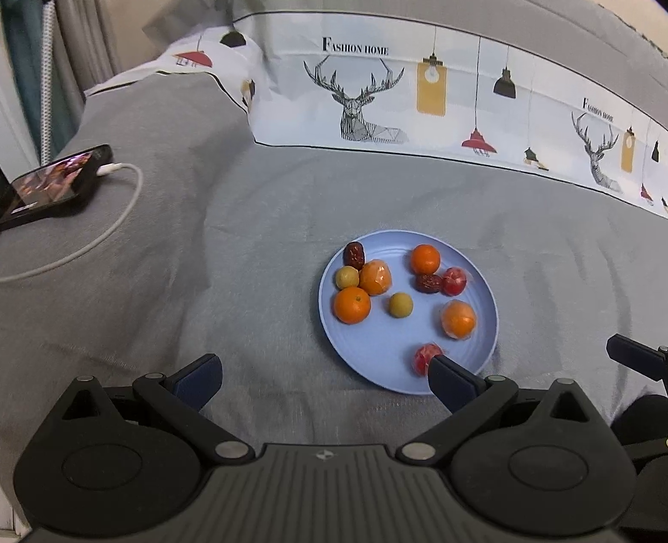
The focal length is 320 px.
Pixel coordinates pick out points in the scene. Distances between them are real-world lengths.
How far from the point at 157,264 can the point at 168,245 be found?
2.5 centimetres

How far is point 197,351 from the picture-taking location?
29.1 cm

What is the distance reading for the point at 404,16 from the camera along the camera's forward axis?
1.480 feet

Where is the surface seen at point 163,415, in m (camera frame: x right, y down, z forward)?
(-0.044, 0.037, 0.068)

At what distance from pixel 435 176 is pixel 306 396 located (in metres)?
0.396

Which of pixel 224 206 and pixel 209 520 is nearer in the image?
pixel 209 520

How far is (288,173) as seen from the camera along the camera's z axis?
17.98 inches

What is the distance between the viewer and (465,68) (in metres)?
0.509

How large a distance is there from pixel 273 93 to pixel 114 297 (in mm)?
505

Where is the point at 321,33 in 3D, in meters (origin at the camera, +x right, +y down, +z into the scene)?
(-0.020, -0.445, 0.472)

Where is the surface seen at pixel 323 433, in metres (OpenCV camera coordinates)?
(-0.009, 0.144, 0.256)

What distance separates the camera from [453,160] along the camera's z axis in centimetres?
52.5

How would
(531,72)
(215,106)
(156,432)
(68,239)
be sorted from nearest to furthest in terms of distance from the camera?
(156,432) → (68,239) → (215,106) → (531,72)

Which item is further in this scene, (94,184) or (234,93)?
(234,93)

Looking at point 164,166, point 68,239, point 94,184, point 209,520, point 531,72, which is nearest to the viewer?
point 209,520

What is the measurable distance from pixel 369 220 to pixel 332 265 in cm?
10.8

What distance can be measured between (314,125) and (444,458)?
572 millimetres

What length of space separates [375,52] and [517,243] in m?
0.432

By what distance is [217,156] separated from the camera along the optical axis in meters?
0.366

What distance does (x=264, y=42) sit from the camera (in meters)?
0.478

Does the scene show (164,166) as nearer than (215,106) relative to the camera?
Yes

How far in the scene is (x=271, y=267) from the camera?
14.31 inches

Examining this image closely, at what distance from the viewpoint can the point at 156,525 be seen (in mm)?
33
